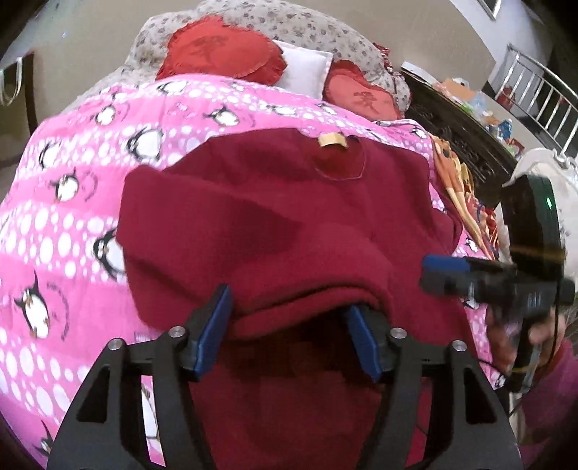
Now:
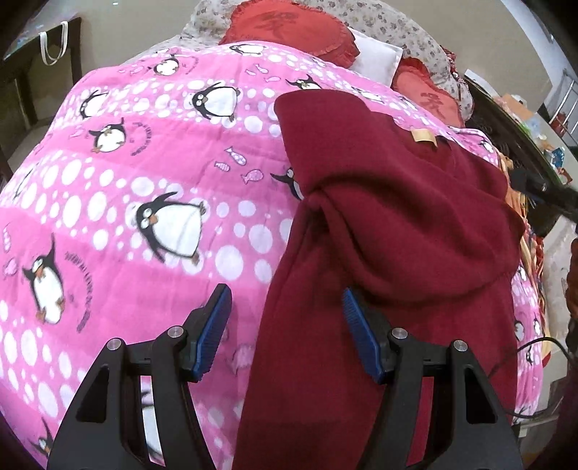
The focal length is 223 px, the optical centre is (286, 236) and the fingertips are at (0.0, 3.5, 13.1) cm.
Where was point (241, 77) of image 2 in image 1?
[164, 118]
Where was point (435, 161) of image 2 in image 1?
[342, 161]
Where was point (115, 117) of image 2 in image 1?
[69, 168]
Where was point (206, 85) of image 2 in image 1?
[136, 131]
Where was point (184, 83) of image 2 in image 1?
[120, 130]
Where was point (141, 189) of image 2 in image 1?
[95, 227]
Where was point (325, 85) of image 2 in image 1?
[239, 110]
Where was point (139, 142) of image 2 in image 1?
[89, 189]
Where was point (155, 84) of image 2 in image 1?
[97, 133]
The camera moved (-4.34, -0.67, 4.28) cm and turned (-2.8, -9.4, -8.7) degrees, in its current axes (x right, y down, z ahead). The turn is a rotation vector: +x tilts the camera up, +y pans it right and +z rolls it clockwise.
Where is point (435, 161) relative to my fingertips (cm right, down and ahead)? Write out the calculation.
In image 1: (342, 161)
Lens distortion: too large to triangulate
Depth by eye ≈ 20.9 cm
Right of the camera ≈ 17.5 cm
Down from the camera ≈ -8.9 cm
Offset = (right, down, depth) − fingertips = (17.5, -8.9, 20.9) − (0.0, 3.5, 13.1) = (17.5, -12.4, 7.8) cm
Would the fingertips close on that exact spot? no
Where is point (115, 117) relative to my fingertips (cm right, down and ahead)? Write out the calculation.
In image 1: (69, 168)
Lens distortion: too large to triangulate
Depth by eye ≈ 15.4 cm
Right of the camera ≈ -17.5 cm
Down from the camera ≈ -12.3 cm
Offset = (right, down, depth) − fingertips = (-17.5, -12.3, 15.4) − (0.0, 3.5, 13.1) = (-17.5, -15.8, 2.3) cm
Would the fingertips close on that exact spot? no
